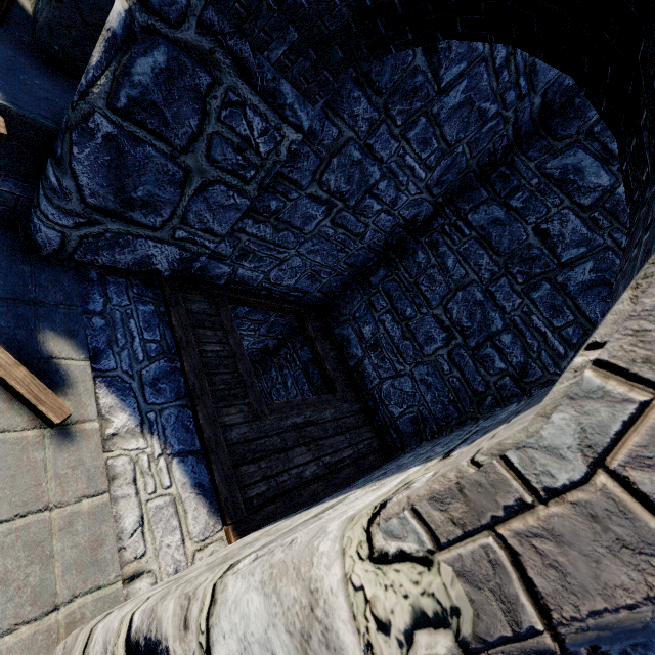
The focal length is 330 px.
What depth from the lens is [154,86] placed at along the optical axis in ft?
7.23

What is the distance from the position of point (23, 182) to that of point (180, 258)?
4.39 ft

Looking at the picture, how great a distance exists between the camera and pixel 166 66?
214 cm

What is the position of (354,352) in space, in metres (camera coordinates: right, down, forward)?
(0.48, 0.44, 5.79)

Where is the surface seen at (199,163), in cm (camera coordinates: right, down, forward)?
(-109, -139, 278)

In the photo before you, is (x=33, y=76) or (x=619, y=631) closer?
(x=619, y=631)

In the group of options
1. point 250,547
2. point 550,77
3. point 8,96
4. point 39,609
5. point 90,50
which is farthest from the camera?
point 550,77

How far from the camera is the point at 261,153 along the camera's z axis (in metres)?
2.94

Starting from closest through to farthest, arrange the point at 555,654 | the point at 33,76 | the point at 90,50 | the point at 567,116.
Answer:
1. the point at 555,654
2. the point at 33,76
3. the point at 90,50
4. the point at 567,116

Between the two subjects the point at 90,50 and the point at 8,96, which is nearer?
the point at 8,96

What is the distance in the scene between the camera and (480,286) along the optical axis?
464 cm

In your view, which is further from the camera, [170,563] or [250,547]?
[170,563]

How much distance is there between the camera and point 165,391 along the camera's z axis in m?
3.10

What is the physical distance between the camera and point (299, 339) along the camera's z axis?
6.59m

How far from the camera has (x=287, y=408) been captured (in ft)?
13.4

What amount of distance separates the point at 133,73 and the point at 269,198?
5.32ft

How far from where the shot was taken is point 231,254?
409cm

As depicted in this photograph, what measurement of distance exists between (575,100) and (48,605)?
6.84m

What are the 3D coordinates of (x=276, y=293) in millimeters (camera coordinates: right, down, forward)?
(-814, -551, 5262)

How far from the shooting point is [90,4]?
264 cm

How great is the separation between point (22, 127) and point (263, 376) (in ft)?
17.8

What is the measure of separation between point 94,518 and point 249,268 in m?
3.12

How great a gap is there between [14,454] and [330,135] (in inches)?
140
